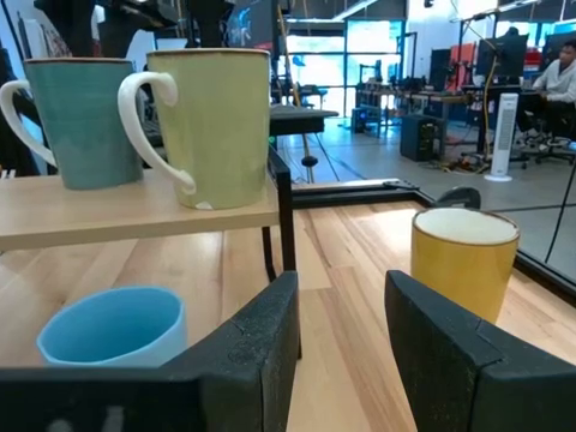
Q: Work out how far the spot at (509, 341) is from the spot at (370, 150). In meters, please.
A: about 4.647 meters
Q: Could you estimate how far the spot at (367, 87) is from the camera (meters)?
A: about 4.437 meters
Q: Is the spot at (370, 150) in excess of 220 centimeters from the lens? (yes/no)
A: yes
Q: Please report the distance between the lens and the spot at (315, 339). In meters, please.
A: about 0.385 meters
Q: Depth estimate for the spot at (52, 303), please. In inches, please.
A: about 18.3 inches
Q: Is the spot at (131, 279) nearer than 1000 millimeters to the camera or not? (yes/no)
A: yes
